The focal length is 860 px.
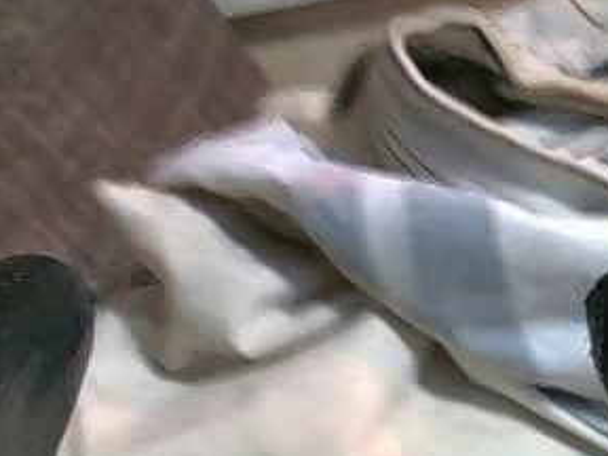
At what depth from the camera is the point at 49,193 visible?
13.77 inches

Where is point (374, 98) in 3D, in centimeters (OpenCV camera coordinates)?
(2.0, -3.8, 25.1)

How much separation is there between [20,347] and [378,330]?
178 millimetres

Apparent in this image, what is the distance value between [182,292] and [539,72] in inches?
5.14

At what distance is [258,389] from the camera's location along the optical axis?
0.238 m

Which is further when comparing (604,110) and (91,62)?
(91,62)

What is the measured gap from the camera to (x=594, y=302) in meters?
0.104

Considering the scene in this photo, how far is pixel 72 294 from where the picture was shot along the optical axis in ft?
0.321

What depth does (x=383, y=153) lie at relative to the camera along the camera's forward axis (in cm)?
25.3

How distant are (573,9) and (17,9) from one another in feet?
0.778

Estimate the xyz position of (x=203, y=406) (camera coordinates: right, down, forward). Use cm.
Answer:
(-2.8, 5.0, 24.0)

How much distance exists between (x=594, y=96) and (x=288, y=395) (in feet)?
0.441

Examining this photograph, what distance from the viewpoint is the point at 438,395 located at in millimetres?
245

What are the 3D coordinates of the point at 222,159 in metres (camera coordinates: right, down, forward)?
(-0.026, -0.021, 0.267)

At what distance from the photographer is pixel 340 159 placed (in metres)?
0.269

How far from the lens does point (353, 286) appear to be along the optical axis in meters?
0.260

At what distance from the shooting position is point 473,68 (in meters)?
0.277

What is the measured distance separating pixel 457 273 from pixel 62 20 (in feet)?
0.844

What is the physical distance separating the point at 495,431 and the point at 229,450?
0.075 meters

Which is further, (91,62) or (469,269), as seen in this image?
(91,62)

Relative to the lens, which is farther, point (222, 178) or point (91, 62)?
point (91, 62)
